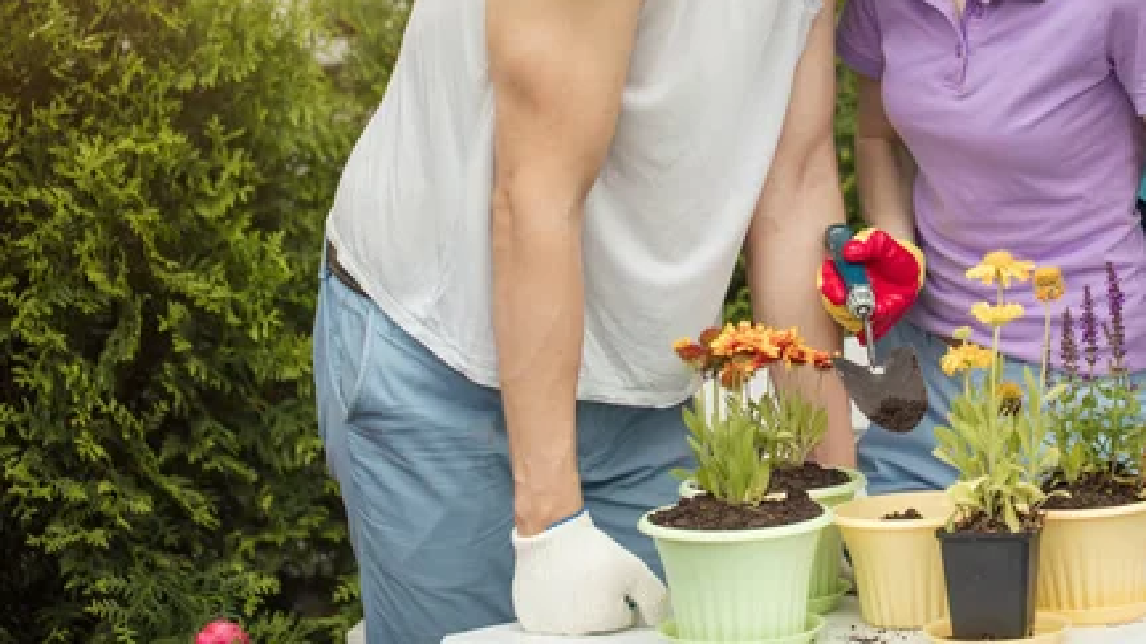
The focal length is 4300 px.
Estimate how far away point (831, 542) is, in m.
3.404
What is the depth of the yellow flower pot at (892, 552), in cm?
333.2
